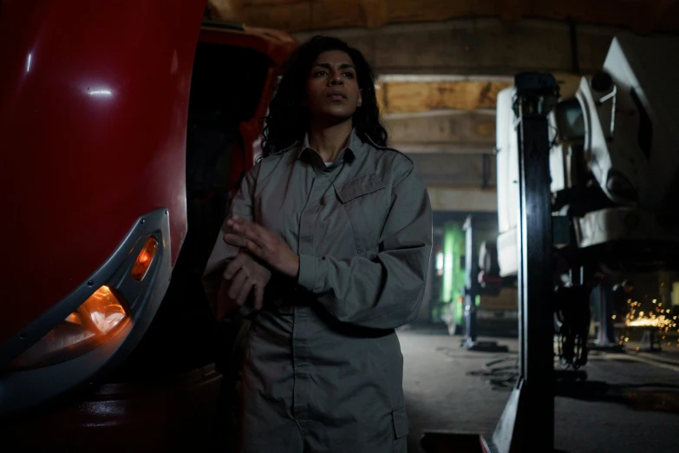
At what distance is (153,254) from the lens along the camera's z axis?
1333 mm

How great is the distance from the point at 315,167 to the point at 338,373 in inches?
20.7

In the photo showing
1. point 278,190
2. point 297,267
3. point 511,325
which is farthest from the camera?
point 511,325

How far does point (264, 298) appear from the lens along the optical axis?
1218 millimetres

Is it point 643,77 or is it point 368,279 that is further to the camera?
point 643,77

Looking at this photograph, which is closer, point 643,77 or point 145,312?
point 145,312

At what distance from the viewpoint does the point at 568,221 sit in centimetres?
298

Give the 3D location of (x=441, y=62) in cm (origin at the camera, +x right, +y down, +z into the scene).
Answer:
(134, -215, 657)

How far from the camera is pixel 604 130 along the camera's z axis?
399cm

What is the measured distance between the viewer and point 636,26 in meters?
6.26

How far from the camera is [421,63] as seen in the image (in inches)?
258

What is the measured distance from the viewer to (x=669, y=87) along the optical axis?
3.83m

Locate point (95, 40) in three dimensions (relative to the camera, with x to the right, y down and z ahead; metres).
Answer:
(-0.64, -0.49, 1.31)

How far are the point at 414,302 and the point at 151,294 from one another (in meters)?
0.68

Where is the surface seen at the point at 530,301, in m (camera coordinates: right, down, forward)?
(0.92, 0.36, 2.42)

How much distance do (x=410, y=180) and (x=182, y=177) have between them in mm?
699

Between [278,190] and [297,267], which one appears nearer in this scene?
[297,267]

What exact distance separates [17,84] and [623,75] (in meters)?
4.19

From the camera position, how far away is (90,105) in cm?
127

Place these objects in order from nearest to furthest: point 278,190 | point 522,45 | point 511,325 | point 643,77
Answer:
1. point 278,190
2. point 643,77
3. point 522,45
4. point 511,325

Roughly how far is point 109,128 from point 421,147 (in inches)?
355

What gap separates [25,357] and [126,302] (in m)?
0.24

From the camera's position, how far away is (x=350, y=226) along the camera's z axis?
47.3 inches
